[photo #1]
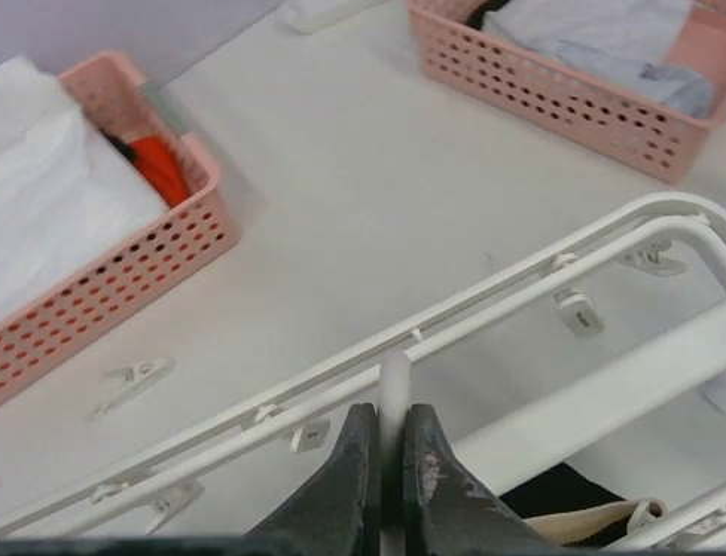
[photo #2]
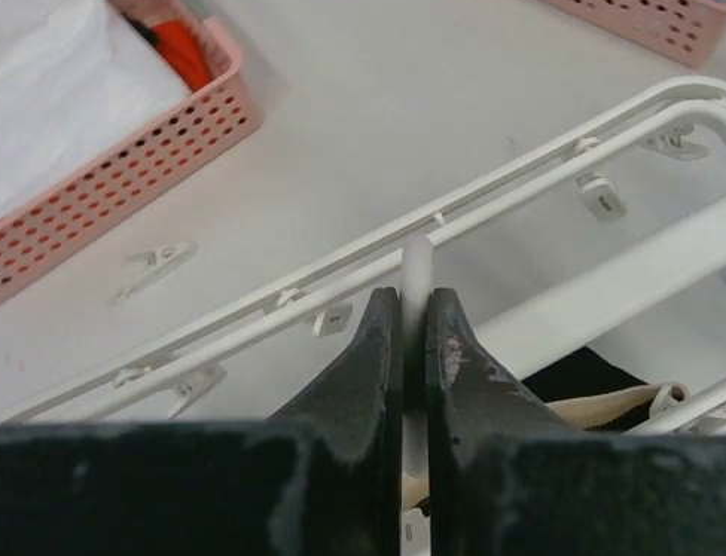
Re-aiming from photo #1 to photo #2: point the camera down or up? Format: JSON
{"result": "down"}
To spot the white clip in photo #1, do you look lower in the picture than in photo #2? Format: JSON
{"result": "yes"}
